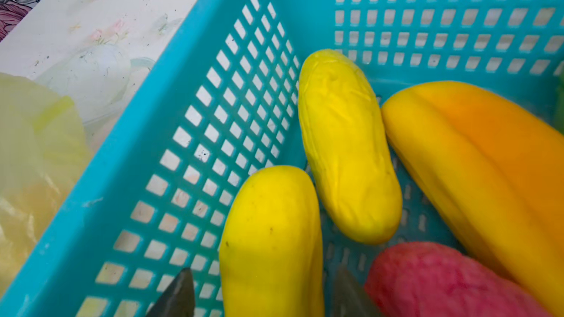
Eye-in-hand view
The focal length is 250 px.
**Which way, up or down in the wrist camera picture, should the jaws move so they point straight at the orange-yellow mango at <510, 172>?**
up

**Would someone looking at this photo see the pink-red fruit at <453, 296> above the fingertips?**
no

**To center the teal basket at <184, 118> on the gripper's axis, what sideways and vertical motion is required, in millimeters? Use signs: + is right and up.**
(-32, 47)

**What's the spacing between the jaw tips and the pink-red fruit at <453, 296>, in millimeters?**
63

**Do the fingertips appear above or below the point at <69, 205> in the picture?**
below

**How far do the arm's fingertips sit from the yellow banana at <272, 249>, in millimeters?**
12

